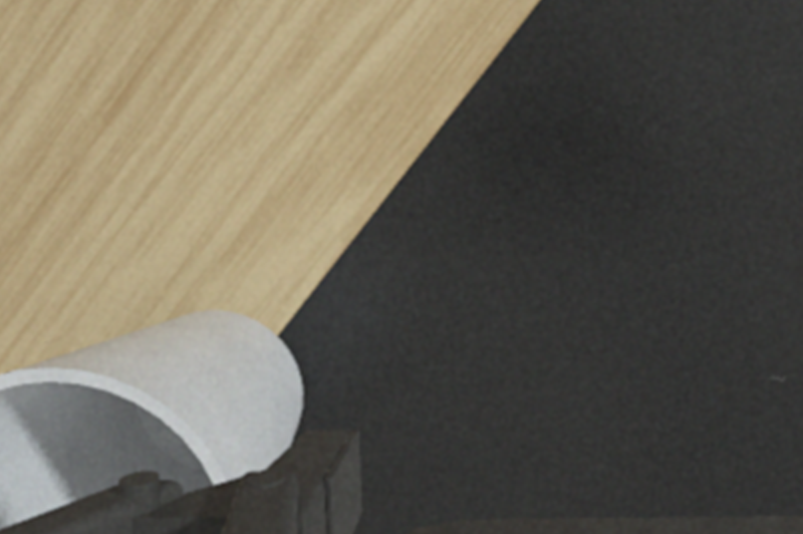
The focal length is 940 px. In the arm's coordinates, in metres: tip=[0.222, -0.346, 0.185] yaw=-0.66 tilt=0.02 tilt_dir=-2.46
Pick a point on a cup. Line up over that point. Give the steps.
Cup: pixel (97, 432)
Spot straight below the gripper: (568, 255)
Gap right in the image ≈ -0.143 m
Gap up in the image ≈ -0.046 m
Image right, in the arm's axes = (cos(yaw), sin(yaw)) = (cos(-0.66), sin(-0.66)) = (0.790, -0.613)
Image up, in the arm's axes = (-sin(yaw), cos(yaw)) = (0.613, 0.790)
Move = gap right * image right + gap up * image up = -0.143 * (0.790, -0.613) + (-0.046) * (0.613, 0.790) = (-0.141, 0.051) m
Target = tip + move = (0.222, -0.346) + (-0.141, 0.051) = (0.081, -0.295) m
Length of the move = sqrt((-0.141)^2 + 0.051^2) = 0.150 m
Lined up to begin with (within 0.02 m)? 0.150 >= 0.02, so no
